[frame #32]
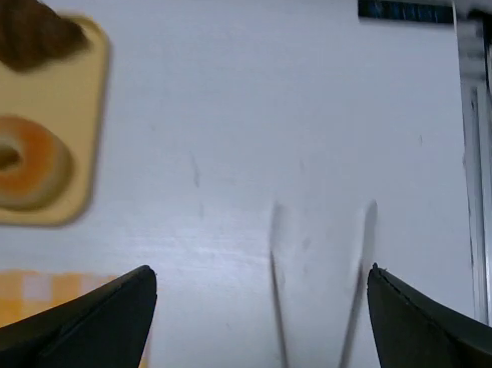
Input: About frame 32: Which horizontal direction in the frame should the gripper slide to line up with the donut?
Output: left
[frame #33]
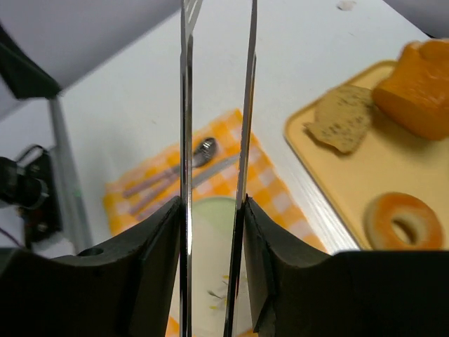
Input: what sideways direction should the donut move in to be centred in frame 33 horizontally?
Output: left
